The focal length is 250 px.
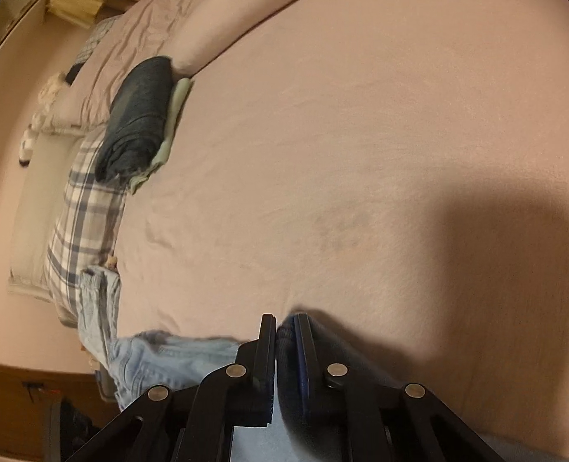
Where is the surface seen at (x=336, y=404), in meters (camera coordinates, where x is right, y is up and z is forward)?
(0.015, -0.048, 0.058)

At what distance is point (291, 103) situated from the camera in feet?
0.560

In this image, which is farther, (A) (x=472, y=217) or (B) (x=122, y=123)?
(B) (x=122, y=123)

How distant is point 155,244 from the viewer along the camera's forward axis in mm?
308

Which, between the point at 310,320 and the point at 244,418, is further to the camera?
the point at 310,320

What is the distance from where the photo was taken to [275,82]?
0.194m

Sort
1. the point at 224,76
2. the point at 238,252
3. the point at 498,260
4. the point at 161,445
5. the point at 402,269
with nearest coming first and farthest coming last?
the point at 161,445, the point at 498,260, the point at 402,269, the point at 238,252, the point at 224,76

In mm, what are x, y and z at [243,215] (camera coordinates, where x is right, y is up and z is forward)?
(-29, 11, 176)

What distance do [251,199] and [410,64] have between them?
0.442ft

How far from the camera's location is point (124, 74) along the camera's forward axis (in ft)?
1.799

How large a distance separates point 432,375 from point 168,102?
1.471ft

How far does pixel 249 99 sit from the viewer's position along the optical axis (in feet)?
0.721

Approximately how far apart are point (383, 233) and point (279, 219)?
6.5cm

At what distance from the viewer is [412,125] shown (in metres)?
0.102

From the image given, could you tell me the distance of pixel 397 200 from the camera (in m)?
0.102

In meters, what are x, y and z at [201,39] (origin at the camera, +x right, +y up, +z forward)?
(-0.129, 0.306, 0.305)

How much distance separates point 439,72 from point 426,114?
31 mm

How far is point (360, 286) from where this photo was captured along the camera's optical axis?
104 millimetres

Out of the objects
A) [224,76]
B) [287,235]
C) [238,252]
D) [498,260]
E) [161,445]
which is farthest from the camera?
[224,76]

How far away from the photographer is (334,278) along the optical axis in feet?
0.376

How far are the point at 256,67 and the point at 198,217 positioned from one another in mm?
170

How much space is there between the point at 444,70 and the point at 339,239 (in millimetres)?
107

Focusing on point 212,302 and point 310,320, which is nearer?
point 310,320
